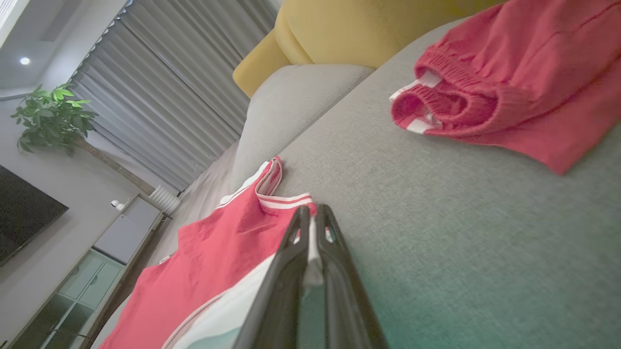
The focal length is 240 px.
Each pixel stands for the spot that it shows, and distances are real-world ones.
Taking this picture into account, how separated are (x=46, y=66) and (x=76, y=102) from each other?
0.819m

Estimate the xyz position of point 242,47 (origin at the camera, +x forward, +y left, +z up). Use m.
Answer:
(3.180, 0.916, 1.970)

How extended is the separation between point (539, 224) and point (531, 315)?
0.048 metres

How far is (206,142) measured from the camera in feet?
11.996

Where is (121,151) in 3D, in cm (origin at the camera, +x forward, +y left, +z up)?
(337.9, 272.6, 61.0)

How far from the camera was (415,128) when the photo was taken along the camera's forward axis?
201 millimetres

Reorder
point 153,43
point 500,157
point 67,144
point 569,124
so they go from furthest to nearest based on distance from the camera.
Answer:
point 153,43
point 67,144
point 500,157
point 569,124

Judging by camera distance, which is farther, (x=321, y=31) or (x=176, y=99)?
(x=176, y=99)

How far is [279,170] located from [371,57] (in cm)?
47.7

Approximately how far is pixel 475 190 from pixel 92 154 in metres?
3.954

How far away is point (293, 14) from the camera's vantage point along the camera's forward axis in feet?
3.606

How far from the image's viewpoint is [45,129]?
7.839ft

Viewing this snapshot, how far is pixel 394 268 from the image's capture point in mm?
159

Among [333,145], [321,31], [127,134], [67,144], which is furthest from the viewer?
[127,134]

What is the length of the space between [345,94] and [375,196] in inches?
19.12

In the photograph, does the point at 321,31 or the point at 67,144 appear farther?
the point at 67,144

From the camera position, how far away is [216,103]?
3431 mm

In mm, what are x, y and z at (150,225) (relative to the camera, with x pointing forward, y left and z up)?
(2644, 1790, -345)

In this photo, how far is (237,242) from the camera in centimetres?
25.0

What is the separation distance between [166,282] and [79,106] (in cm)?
344.2

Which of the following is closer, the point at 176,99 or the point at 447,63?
the point at 447,63

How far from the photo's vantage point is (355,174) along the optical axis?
0.789ft

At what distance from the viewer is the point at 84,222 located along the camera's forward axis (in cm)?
233.0
